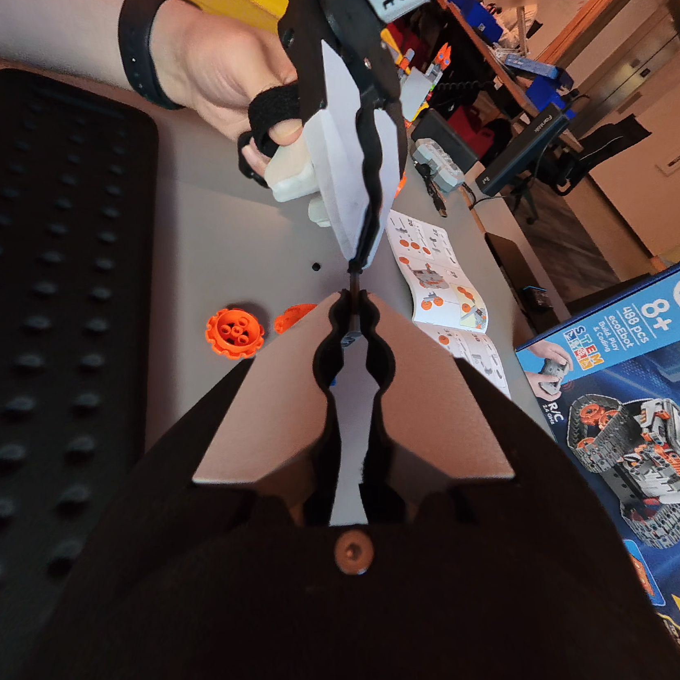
<question>Checking: how far is pixel 621,382 from my camera right now?
1: 0.331m
2: 0.175m
3: 0.093m</question>
<answer>1</answer>
<question>Camera distance of pixel 78,122?
1: 0.245m
2: 0.145m
3: 0.086m
4: 0.050m</question>
<answer>1</answer>
<question>What depth would a depth sensor at the camera report for pixel 224,336?
1: 0.239m
2: 0.154m</question>
<answer>1</answer>
<question>Along the viewing direction, how far away is pixel 585,338?
1: 0.361m
2: 0.166m</question>
<answer>1</answer>
<question>What's the camera's distance to pixel 637,355?
1: 0.160m
2: 0.319m</question>
<answer>2</answer>
<question>Would pixel 24,319 be farther from the viewpoint than pixel 336,263?
1: No
2: Yes</question>
<answer>1</answer>
<question>What's the distance between pixel 637,355 and pixel 24,319?
1: 0.744m
2: 0.485m</question>
<answer>2</answer>
